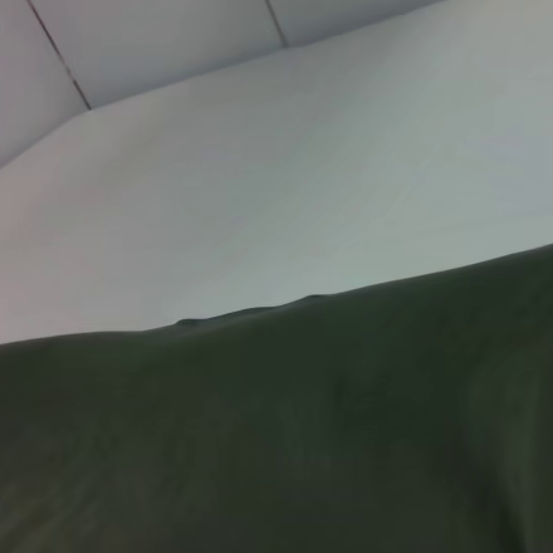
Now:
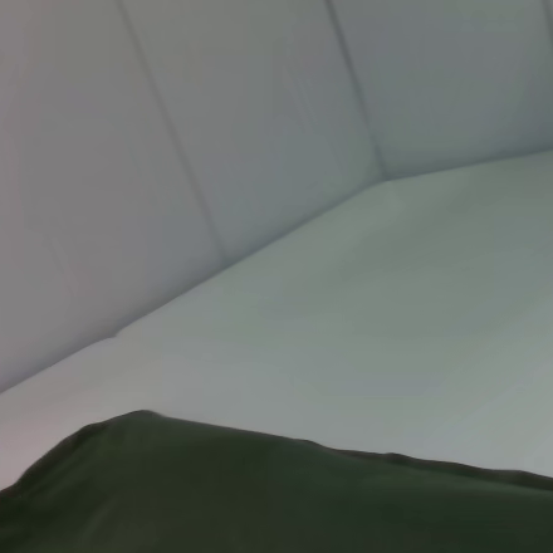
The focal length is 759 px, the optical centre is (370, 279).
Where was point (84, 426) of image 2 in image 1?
out of view
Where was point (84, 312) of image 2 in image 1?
out of view
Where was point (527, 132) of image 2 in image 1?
[230, 40]
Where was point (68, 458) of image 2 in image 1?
out of view
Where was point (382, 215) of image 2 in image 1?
[82, 151]
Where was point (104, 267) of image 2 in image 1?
out of view
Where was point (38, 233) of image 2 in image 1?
out of view
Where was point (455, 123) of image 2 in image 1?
[151, 36]
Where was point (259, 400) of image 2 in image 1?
out of view
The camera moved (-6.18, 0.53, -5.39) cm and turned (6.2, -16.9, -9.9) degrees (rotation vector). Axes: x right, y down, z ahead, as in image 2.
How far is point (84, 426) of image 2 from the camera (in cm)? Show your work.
Match in image 1: out of view, so can't triangulate
Depth by eye: about 68.8 cm
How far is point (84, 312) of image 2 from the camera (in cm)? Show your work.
Match in image 1: out of view, so can't triangulate
Depth by eye: about 98.4 cm
